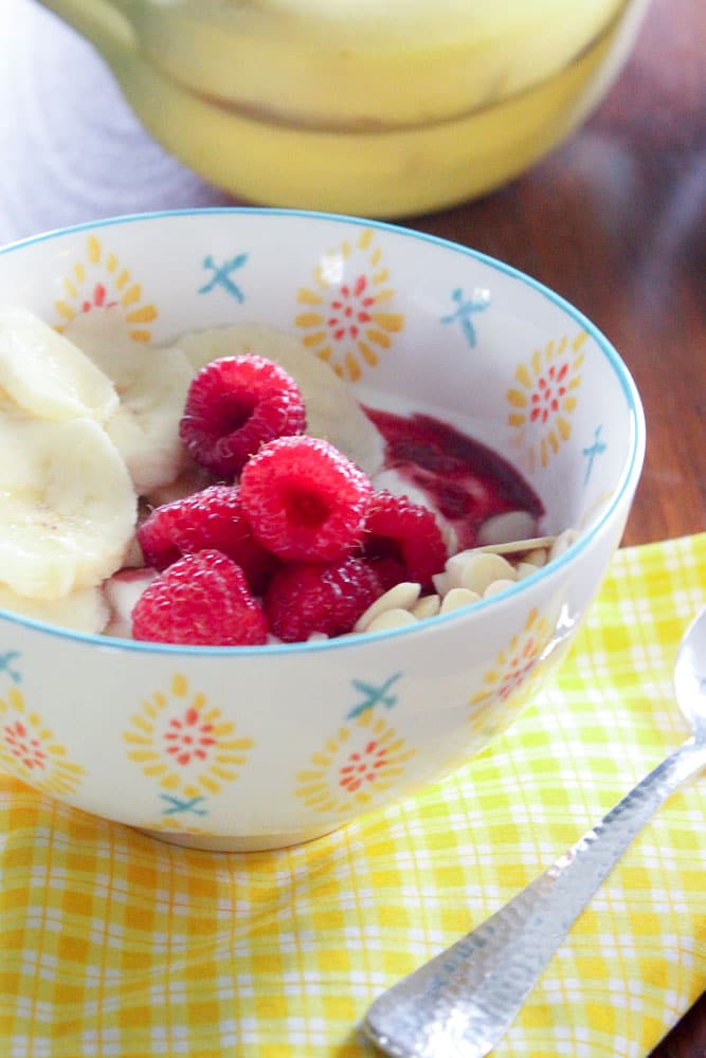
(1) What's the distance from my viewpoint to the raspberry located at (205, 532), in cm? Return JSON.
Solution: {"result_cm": 31.6}
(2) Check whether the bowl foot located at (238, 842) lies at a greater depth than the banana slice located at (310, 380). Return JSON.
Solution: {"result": false}
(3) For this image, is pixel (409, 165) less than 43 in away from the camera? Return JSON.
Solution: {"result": true}
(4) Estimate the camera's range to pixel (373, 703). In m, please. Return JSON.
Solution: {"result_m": 0.279}
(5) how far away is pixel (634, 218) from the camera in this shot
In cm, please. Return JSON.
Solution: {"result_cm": 49.4}
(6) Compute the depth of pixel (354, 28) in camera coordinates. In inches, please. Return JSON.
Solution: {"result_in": 16.3}
